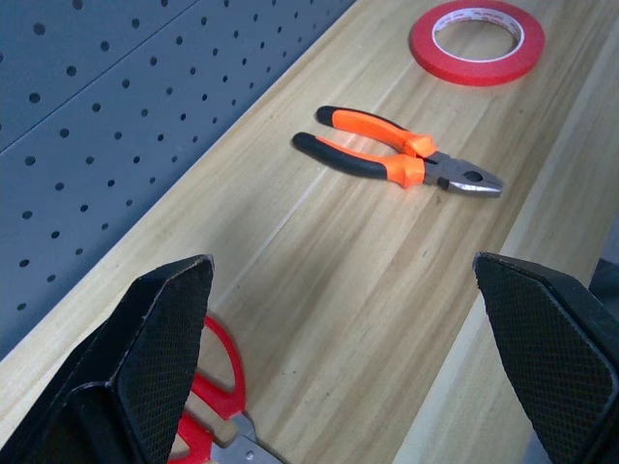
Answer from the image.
Question: Please compute the straight-line distance between the point at (518,347) and the point at (456,224). In centimeters, please. Format: JSON
Answer: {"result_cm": 19.5}

Question: For the point at (456,224) and the point at (192,126), which is farther from the camera? Format: JSON
Answer: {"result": "point at (192,126)"}

Question: Depth estimate for the point at (413,321), please. In centimeters, please. Format: JSON
Answer: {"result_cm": 23.2}

